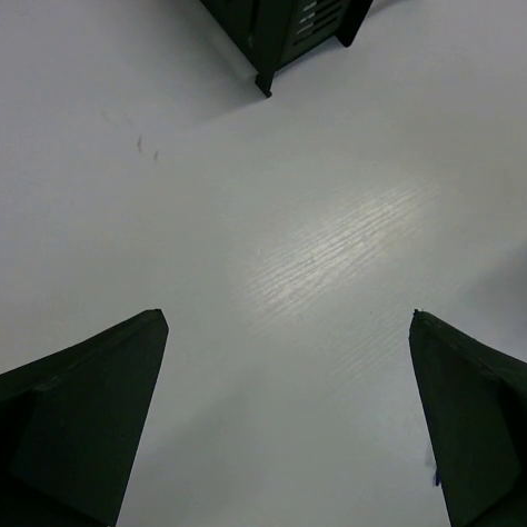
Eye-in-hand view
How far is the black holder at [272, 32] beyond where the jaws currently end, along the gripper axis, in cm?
26.7

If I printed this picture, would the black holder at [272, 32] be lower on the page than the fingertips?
no

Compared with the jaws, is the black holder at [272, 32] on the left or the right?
left

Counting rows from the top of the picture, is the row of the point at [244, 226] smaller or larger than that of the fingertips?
smaller

